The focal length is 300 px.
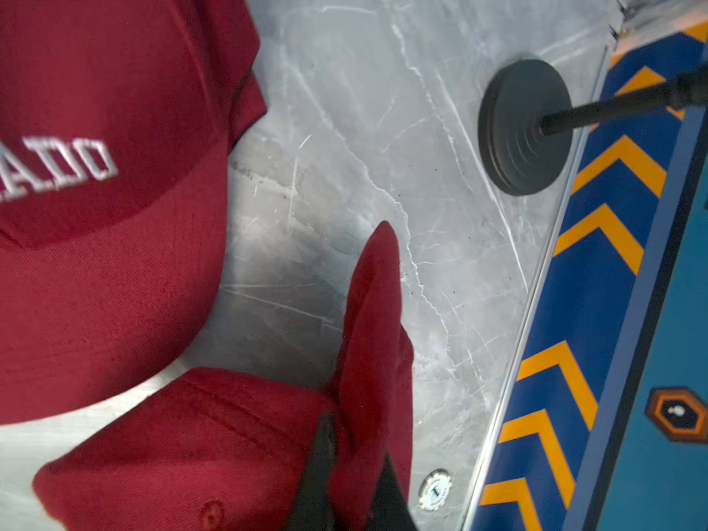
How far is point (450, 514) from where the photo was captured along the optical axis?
0.329 metres

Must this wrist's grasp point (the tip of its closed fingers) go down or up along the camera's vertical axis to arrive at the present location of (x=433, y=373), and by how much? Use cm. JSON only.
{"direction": "down", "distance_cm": 4.8}

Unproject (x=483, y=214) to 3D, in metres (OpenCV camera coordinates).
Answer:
(0.124, -0.046, 0.288)

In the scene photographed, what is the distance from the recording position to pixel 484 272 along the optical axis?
300 mm

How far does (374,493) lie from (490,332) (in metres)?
0.287

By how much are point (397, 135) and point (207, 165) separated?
0.146 metres

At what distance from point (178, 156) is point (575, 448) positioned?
45.5 cm

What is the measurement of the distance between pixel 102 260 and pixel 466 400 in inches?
12.68

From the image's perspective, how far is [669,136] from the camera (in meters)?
0.334

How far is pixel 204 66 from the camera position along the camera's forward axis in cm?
13.0

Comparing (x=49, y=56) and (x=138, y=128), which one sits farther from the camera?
(x=138, y=128)

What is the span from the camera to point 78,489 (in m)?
0.097

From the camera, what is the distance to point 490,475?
1.363ft

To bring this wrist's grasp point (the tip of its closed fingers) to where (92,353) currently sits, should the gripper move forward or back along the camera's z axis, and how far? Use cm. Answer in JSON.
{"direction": "forward", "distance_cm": 4.3}

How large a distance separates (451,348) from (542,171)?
18.1 cm

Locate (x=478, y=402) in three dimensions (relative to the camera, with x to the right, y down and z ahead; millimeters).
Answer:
(132, 135, 323)

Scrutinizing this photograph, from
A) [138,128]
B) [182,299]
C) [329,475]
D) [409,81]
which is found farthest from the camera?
[409,81]

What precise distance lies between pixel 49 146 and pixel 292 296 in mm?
148

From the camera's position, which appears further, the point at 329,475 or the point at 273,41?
the point at 273,41

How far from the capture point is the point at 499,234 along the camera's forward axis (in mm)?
301

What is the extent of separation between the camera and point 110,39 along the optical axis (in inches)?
3.84

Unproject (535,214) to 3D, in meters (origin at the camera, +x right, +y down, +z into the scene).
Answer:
(0.193, -0.051, 0.320)

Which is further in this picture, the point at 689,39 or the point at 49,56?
the point at 689,39

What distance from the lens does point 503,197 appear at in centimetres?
29.7

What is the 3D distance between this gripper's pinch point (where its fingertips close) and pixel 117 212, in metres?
0.130

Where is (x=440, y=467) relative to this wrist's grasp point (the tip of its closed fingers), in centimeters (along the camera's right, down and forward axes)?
(8.9, 14.5, 21.6)

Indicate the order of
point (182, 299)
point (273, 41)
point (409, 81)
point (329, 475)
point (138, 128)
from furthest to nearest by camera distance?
point (409, 81), point (273, 41), point (182, 299), point (138, 128), point (329, 475)
